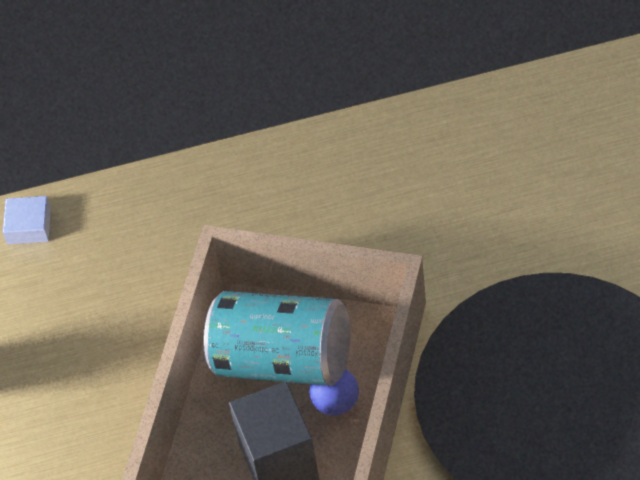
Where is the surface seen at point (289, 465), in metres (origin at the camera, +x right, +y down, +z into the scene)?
(-0.026, 0.189, 1.733)

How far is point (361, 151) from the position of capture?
6.492 feet

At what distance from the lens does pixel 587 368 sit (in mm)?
1814

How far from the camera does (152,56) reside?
2.925m

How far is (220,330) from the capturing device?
1.753 m

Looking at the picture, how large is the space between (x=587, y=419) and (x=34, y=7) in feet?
4.790

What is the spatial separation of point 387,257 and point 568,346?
7.06 inches

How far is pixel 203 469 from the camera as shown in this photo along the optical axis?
1.791m

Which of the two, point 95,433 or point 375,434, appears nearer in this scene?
point 375,434

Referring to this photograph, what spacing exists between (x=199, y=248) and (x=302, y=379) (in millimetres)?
168

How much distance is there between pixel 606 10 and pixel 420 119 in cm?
97.8

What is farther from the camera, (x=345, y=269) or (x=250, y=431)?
(x=345, y=269)

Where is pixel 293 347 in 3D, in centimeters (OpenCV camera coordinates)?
(-2.2, 9.0, 173.3)

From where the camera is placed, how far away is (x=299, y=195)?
1955 millimetres

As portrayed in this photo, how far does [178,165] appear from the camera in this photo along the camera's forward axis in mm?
1988

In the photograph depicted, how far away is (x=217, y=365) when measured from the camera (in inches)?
69.48

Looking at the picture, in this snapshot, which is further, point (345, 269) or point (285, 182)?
point (285, 182)
